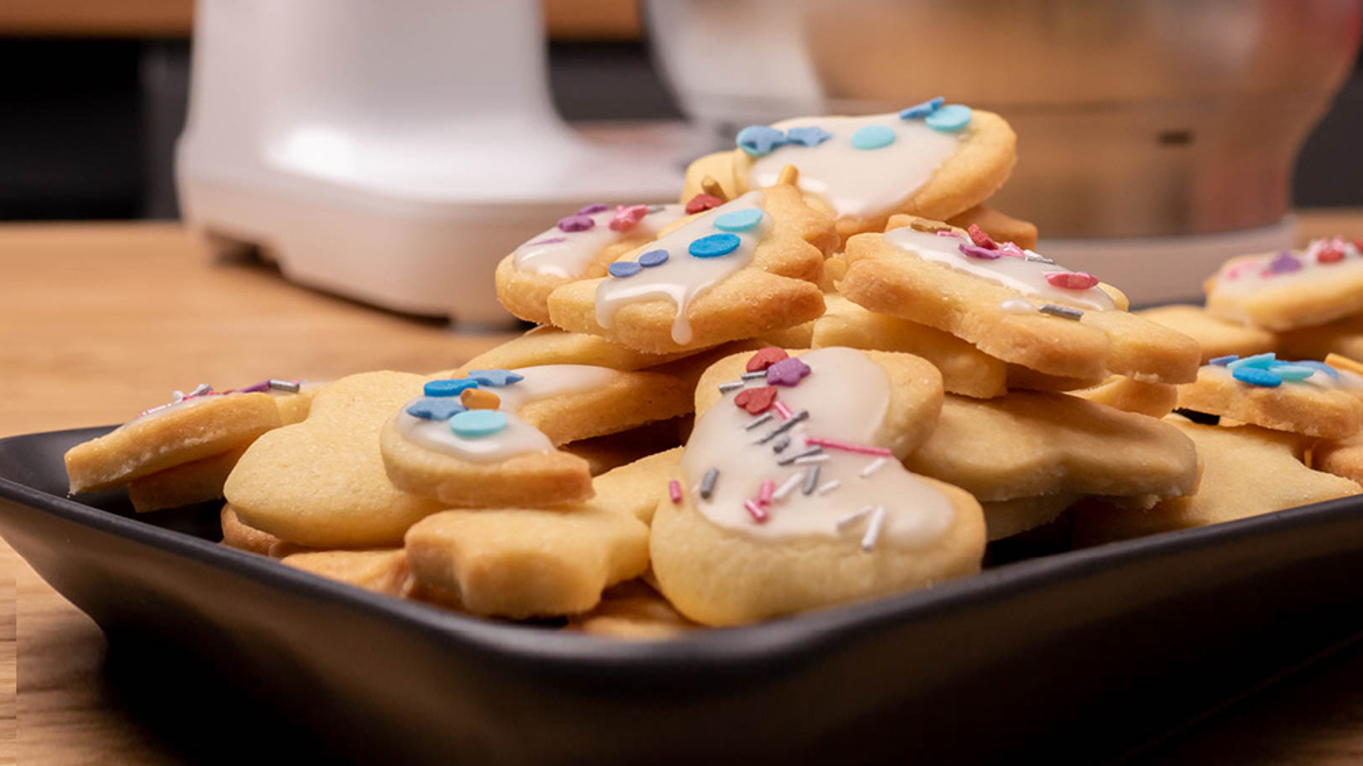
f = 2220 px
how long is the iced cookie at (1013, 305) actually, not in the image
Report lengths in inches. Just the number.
2.7
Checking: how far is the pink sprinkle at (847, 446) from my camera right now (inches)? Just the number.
14.8
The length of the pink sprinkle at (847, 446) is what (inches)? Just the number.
0.6
